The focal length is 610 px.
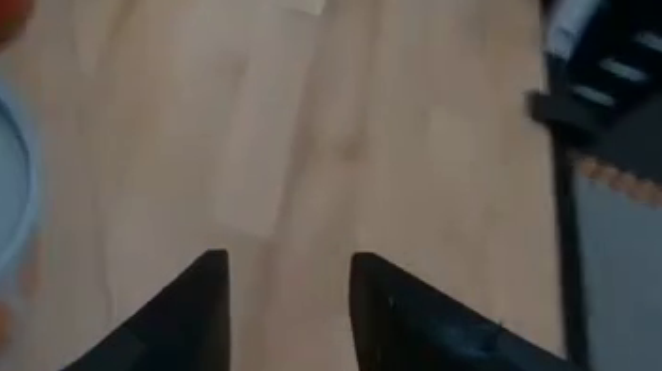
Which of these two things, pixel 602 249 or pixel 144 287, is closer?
pixel 144 287

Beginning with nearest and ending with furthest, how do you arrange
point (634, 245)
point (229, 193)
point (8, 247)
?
1. point (8, 247)
2. point (229, 193)
3. point (634, 245)

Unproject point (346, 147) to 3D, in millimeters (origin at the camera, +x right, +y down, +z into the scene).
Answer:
(8, -25, 418)

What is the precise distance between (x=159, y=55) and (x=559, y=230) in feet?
1.01

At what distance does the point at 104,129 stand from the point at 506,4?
385mm

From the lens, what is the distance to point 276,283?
13.86 inches

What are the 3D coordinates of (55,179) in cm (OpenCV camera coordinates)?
(-8.3, -0.2, 17.4)

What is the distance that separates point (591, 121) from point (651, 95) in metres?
0.25

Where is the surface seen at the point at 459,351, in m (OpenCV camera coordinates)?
(0.014, 0.019, 0.072)

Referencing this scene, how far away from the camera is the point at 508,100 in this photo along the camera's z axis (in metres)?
0.51

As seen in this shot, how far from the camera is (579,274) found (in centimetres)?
45.2

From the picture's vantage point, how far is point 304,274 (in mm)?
362

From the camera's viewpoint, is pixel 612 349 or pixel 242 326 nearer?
pixel 242 326

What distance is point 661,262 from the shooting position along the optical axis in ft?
5.95

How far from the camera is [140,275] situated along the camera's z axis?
319 millimetres

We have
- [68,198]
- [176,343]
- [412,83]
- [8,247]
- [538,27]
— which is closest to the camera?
[176,343]

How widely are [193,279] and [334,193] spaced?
1.013 feet

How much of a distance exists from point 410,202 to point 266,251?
0.11 m

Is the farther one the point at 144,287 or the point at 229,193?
the point at 229,193

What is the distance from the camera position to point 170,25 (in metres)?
0.40

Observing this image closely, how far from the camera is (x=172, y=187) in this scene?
0.35 m

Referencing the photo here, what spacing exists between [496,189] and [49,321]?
0.36 metres

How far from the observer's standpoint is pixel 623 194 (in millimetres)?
1889
